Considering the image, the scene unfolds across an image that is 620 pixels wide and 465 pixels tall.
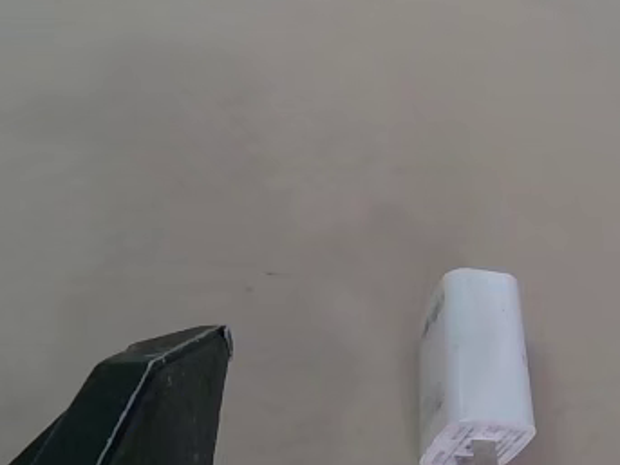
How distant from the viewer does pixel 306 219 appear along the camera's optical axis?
0.241 m

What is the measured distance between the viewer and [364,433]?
0.656 ft

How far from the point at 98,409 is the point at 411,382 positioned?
6.00 inches

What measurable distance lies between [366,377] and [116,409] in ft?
0.484

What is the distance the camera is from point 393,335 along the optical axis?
0.220 meters

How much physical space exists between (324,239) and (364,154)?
0.138 ft

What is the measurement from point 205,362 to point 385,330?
134 millimetres

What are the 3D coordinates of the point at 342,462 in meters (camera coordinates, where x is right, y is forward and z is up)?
(0.009, 0.194, -0.064)

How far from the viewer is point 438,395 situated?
18.2 cm

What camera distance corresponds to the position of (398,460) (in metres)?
0.196

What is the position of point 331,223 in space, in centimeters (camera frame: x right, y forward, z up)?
(0.8, 24.2, 0.3)

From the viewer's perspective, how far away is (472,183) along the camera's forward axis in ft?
0.860

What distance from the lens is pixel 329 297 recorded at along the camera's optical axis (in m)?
0.225

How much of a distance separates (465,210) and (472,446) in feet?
0.330

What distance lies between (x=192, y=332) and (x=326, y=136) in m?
0.174

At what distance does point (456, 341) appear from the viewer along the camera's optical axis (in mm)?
183

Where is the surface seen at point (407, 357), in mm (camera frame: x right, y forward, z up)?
(30, 216, -38)

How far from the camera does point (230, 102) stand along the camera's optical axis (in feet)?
0.874
